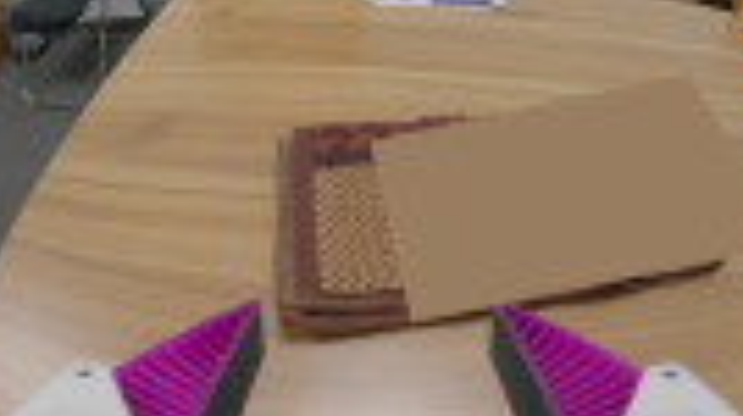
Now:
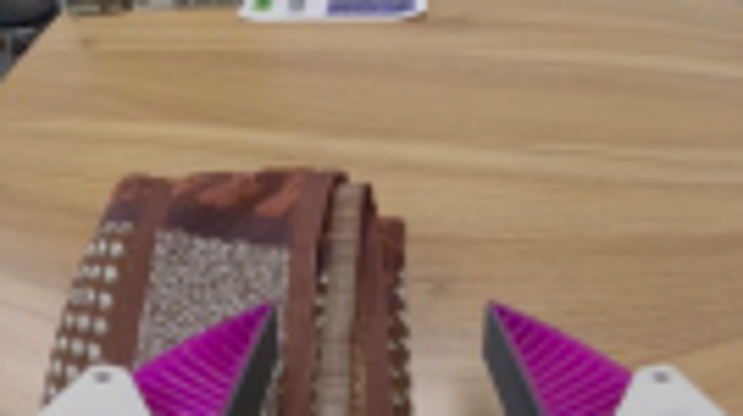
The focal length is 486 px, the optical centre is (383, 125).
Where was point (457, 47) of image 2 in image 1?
[532, 28]
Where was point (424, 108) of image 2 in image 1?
[524, 62]
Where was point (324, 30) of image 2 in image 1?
[433, 14]
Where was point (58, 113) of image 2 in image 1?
[223, 60]
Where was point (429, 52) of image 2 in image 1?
[515, 30]
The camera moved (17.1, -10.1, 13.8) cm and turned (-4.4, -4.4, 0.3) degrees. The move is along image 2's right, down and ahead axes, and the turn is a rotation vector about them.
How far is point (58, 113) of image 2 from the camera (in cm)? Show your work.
In image 1: (223, 60)
Lens distortion: too large to triangulate
Estimated depth ≈ 38.5 cm
